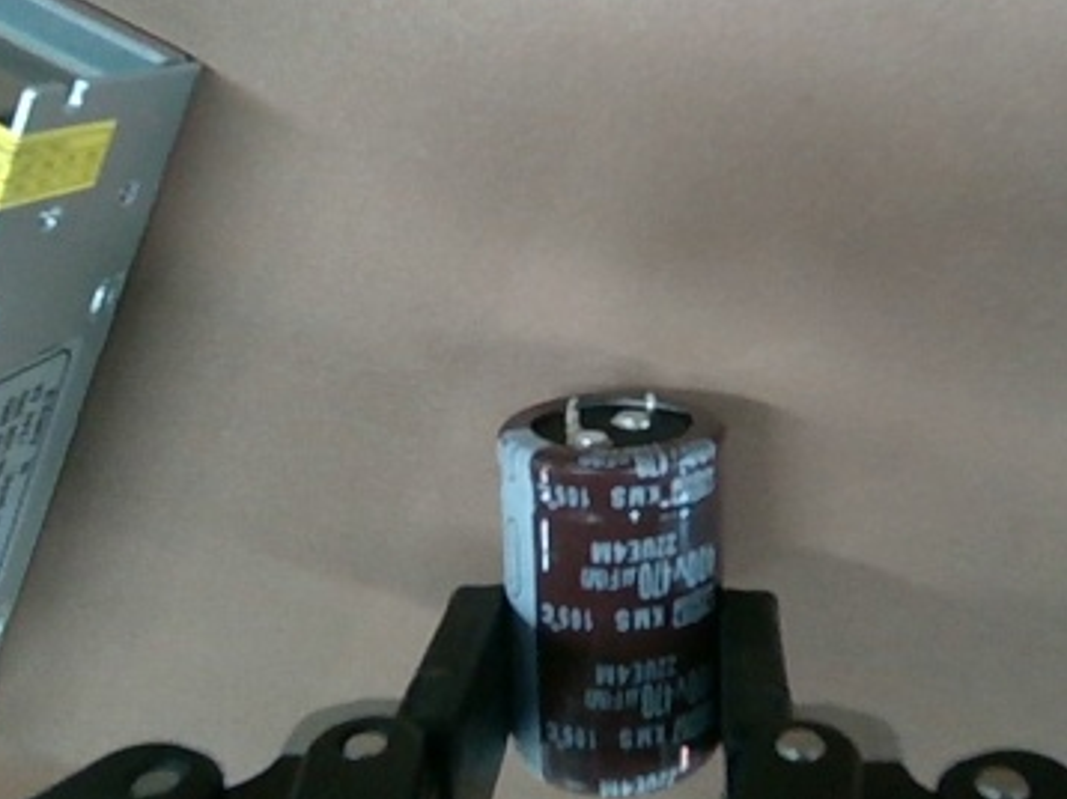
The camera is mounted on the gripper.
Please work out how wide the electrolytic capacitor at (x=615, y=576) is.
a: 1.1 inches b: 0.3 inches c: 0.2 inches d: 0.6 inches
-> a
Longest visible extent of the electrolytic capacitor at (x=615, y=576)?
a: 0.9 inches b: 1.4 inches c: 2.0 inches
-> c
